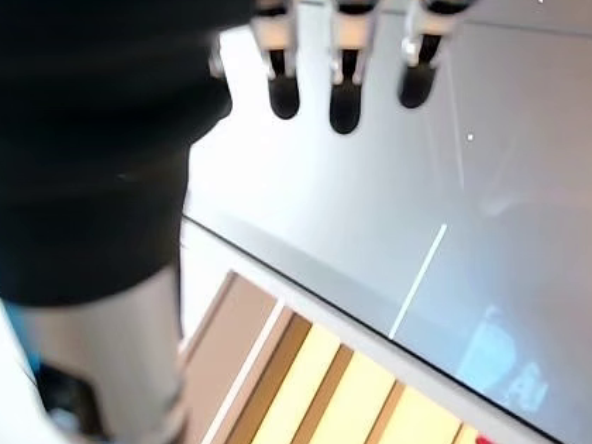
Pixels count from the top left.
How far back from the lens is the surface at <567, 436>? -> 41.9 cm
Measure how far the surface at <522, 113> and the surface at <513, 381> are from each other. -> 26.8 cm
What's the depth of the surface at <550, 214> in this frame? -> 46.5 cm
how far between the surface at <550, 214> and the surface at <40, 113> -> 50.4 cm
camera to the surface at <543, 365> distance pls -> 44.5 cm
